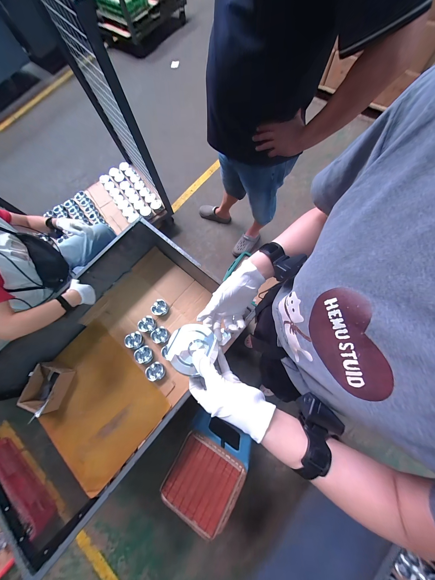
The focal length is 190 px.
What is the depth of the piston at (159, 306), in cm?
106.7
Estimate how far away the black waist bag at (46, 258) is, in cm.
89.0
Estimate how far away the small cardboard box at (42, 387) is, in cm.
96.9
